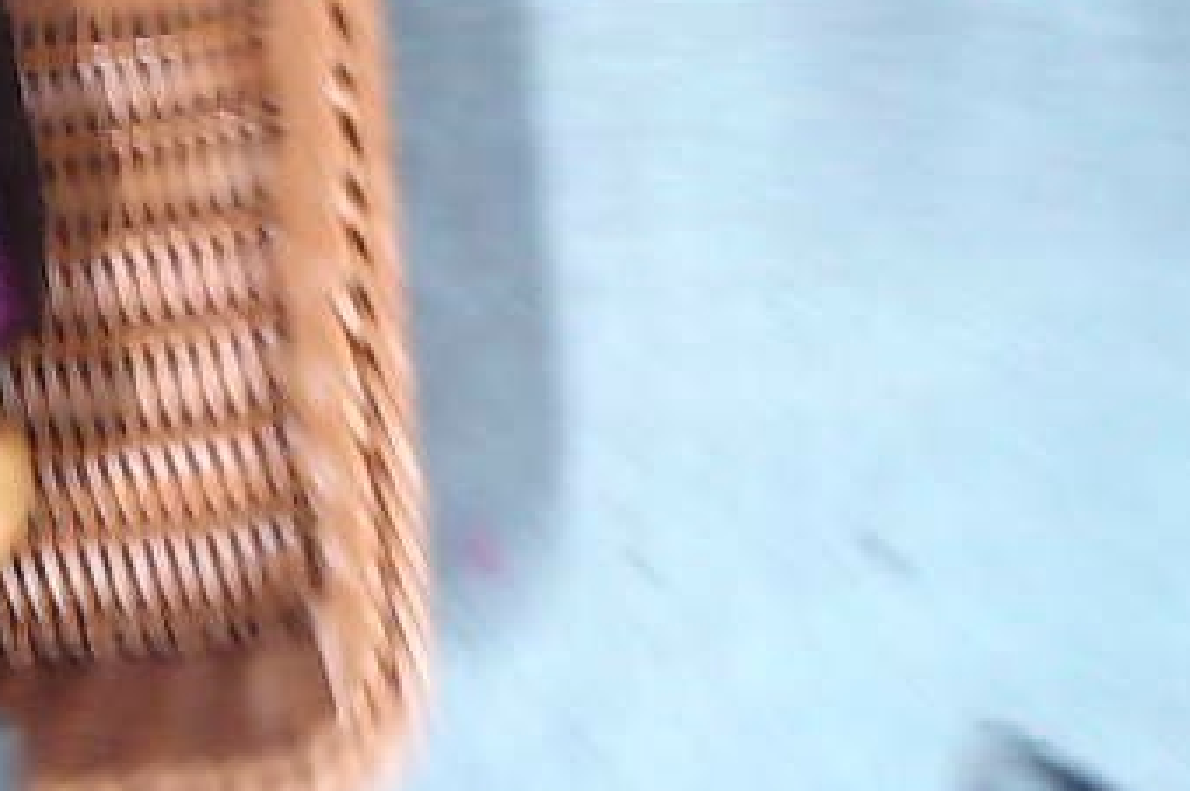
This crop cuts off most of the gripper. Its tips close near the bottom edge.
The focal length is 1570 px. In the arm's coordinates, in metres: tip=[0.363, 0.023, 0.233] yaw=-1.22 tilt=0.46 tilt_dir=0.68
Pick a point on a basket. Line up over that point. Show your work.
Basket: at (201, 628)
Where the gripper would land: (660, 632)
Offset right in the image ~ -0.101 m
Offset up in the image ~ 0.000 m
Image right, in the arm's axes = (cos(yaw), sin(yaw)) = (cos(-1.22), sin(-1.22)) = (0.344, -0.939)
Image up, in the arm's axes = (-sin(yaw), cos(yaw)) = (0.939, 0.344)
Move = offset right * image right + offset up * image up = -0.101 * (0.344, -0.939) + 0.000 * (0.939, 0.344) = (-0.035, 0.095) m
Goal = tip + move = (0.363, 0.023) + (-0.035, 0.095) = (0.328, 0.118) m
Length of the move = sqrt((-0.035)**2 + 0.095**2) = 0.101 m
Lined up to begin with (within 0.02 m)? 0.101 >= 0.02, so no
